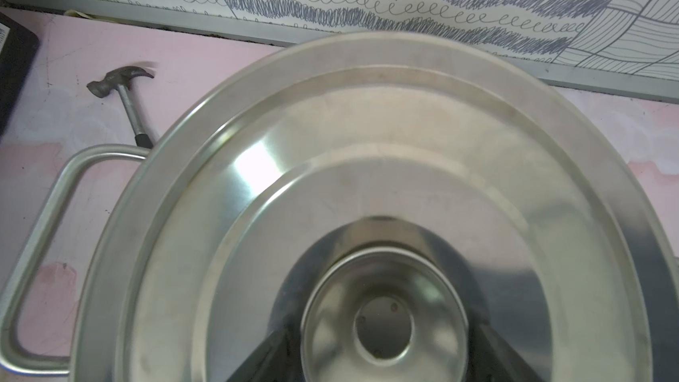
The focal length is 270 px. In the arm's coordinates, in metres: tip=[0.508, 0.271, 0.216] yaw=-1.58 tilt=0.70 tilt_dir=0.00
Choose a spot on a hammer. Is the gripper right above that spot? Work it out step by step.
Hammer: at (117, 79)
Spot straight below the gripper: (381, 288)
Gap right in the picture ≈ -0.310 m
Gap up in the picture ≈ 0.215 m
Picture right, in the arm's axes = (cos(yaw), sin(yaw)) = (cos(-1.58), sin(-1.58)) = (-0.009, -1.000)
Picture up, in the arm's axes = (-sin(yaw), cos(yaw)) = (1.000, -0.009)
Move = gap right * picture right + gap up * picture up = -0.310 * (-0.009, -1.000) + 0.215 * (1.000, -0.009) = (0.218, 0.308) m
New position = tip + move = (0.508, 0.271) + (0.218, 0.308) = (0.726, 0.579) m
Length of the move = sqrt(0.218^2 + 0.308^2) = 0.377 m
Lined up (within 0.02 m)? 0.377 >= 0.02, so no
